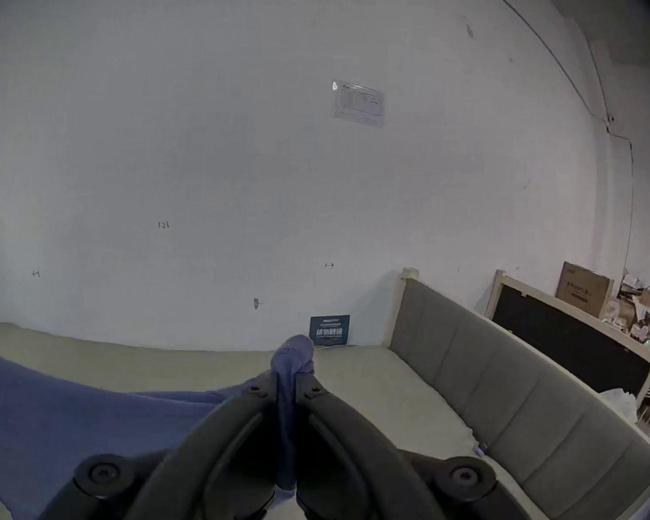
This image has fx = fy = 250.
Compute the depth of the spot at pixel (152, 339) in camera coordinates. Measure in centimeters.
Approx. 77.9 centimeters.
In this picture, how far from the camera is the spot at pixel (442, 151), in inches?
Approx. 40.1 inches.
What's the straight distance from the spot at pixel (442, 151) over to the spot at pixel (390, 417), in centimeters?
Approx. 108.8 centimeters.
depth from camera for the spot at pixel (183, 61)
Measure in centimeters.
Approx. 59.2 centimeters.
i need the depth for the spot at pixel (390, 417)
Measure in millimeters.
Approx. 620 millimeters.
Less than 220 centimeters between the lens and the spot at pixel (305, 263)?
Yes.
